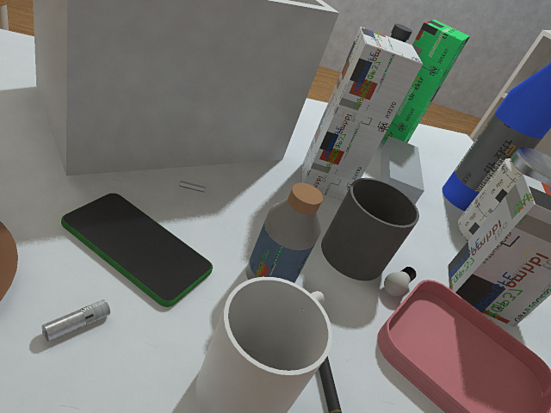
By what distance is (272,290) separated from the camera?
13.02 inches

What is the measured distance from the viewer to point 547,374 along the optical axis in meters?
0.453

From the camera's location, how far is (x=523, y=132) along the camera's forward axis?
609 millimetres

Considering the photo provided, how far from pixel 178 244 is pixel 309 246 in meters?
0.138

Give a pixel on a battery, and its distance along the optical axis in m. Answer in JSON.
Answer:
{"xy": [75, 320], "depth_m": 0.343}

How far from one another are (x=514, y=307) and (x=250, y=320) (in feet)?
1.110

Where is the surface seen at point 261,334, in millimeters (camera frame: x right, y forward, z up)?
(-12, 367, -110)

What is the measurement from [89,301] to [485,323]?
16.55 inches

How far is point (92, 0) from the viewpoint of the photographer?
37.5cm

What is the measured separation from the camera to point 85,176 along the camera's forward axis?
0.490m

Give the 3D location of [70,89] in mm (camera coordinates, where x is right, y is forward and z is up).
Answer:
(-200, 418, 115)

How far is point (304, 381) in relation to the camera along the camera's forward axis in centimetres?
28.5

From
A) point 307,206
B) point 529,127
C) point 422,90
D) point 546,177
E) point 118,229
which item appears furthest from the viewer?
point 422,90

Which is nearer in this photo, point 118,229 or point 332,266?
point 118,229

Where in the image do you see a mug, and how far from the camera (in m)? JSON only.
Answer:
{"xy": [366, 235], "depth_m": 0.459}

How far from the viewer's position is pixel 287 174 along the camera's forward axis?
2.043 feet

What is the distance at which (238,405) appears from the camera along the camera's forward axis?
29.6cm

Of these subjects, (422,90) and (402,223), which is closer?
(402,223)

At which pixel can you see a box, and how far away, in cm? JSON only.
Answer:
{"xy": [359, 111], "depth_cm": 52.8}

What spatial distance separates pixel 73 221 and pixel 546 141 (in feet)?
7.956
